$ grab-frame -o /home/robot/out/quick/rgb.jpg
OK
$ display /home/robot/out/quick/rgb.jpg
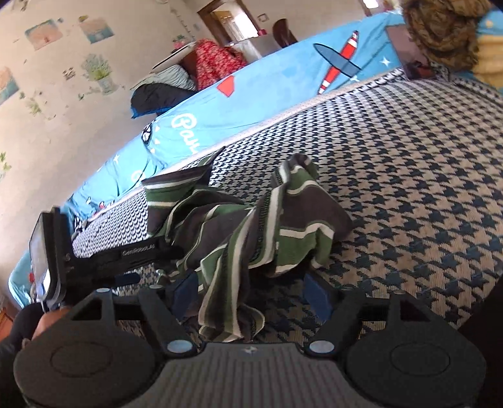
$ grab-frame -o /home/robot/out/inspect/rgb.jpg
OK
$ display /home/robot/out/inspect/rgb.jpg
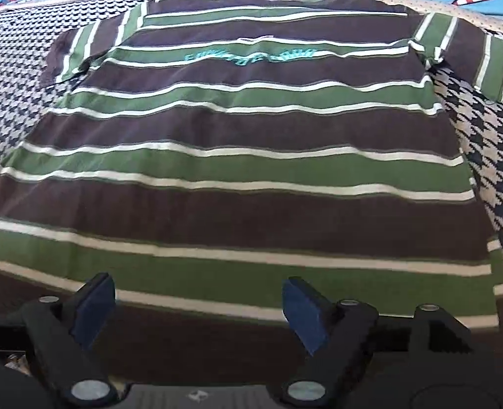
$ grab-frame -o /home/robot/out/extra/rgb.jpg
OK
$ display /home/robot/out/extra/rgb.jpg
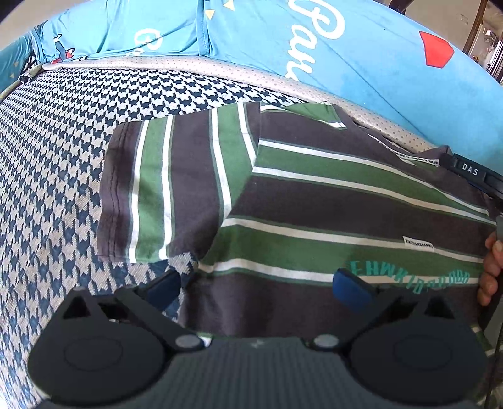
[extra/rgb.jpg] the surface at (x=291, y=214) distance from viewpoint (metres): 0.18
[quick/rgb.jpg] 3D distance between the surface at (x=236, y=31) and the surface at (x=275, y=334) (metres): 4.76
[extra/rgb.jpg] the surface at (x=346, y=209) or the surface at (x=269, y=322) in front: surface at (x=269, y=322)
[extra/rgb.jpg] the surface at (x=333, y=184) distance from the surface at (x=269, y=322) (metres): 0.12
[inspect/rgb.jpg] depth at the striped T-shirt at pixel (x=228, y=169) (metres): 0.24
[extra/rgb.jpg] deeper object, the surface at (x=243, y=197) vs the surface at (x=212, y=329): surface at (x=243, y=197)
